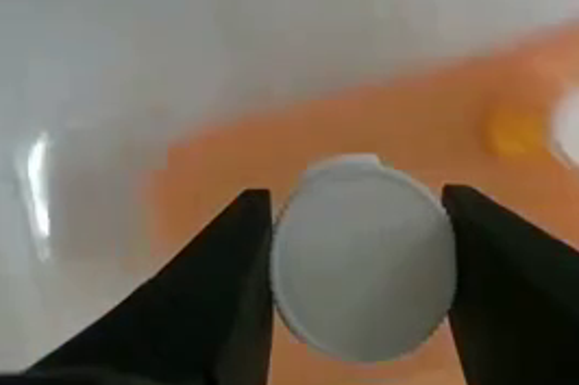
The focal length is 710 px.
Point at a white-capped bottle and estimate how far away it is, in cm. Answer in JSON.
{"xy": [360, 259], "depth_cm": 9.9}
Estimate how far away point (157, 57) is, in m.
0.272
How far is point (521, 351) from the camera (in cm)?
8.0
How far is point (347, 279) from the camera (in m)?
0.098
